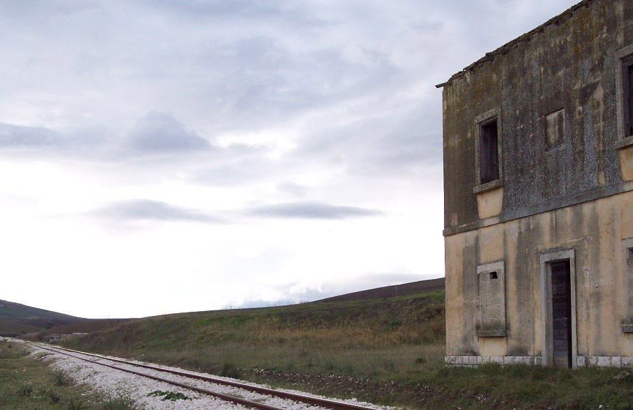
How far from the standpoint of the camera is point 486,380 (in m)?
15.1

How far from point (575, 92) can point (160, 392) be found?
11743 mm

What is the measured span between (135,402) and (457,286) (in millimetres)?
8327

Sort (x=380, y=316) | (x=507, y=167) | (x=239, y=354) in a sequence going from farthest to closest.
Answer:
(x=380, y=316) → (x=239, y=354) → (x=507, y=167)

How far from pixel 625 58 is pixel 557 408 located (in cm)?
674

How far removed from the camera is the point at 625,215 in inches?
518

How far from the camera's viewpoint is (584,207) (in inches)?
563

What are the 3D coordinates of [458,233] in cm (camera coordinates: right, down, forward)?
(370, 75, 1865)

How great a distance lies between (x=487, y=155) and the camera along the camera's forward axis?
59.6ft

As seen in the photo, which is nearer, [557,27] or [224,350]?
[557,27]

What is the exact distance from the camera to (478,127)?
18.3m

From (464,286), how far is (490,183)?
2797 millimetres

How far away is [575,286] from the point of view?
14.3m

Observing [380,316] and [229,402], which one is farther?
[380,316]

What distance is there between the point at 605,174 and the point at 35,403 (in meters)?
13.4

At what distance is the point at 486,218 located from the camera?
688 inches

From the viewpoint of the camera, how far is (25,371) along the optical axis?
99.2ft

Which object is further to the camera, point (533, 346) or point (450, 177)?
point (450, 177)

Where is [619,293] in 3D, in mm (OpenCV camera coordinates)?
(5660, 1646, 13150)

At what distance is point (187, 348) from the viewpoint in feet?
157

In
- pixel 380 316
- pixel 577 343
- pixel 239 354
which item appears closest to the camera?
pixel 577 343

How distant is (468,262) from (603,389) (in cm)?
639

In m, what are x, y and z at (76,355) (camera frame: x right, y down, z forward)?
(-14.67, 9.19, 44.83)
